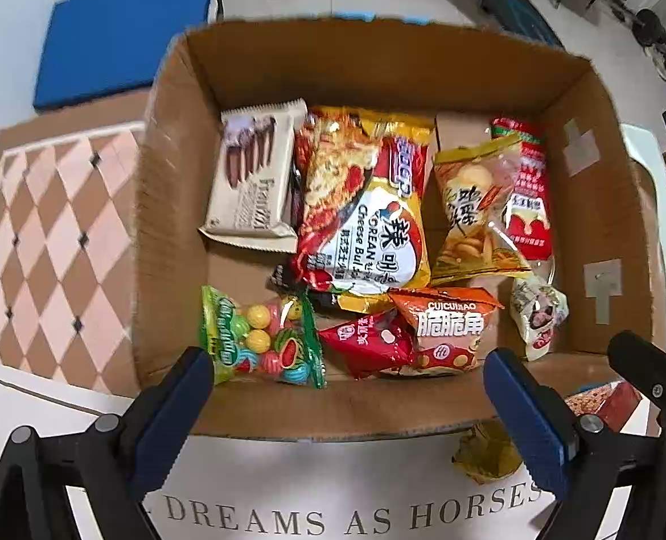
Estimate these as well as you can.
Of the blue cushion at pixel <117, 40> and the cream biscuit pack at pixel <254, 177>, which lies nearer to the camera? cream biscuit pack
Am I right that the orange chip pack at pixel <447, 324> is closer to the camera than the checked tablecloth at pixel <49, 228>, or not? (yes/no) Yes.
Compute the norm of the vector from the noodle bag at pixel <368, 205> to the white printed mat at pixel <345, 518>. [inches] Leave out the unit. 10.5
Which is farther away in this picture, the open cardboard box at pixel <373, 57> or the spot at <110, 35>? spot at <110, 35>
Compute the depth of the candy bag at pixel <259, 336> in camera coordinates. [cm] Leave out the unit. 23.1
